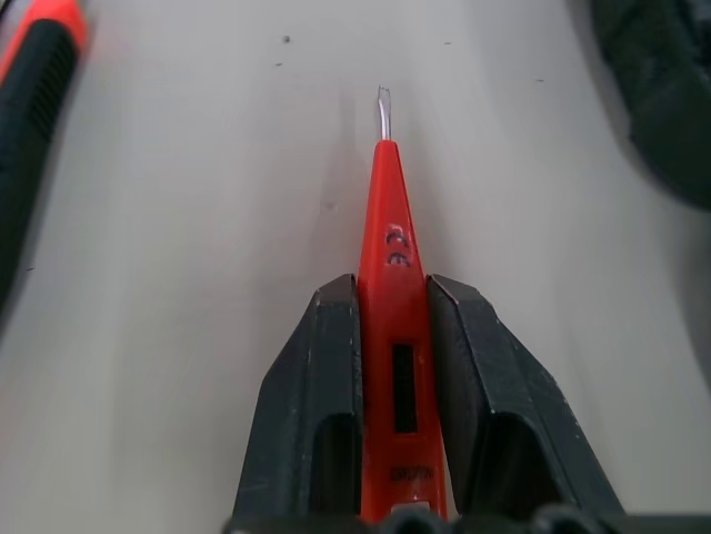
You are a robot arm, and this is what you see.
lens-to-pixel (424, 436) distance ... 7.8 cm.
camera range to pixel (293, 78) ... 12.3 cm.
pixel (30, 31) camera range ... 11.0 cm.
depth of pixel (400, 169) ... 10.4 cm.
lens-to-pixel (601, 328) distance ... 10.2 cm.
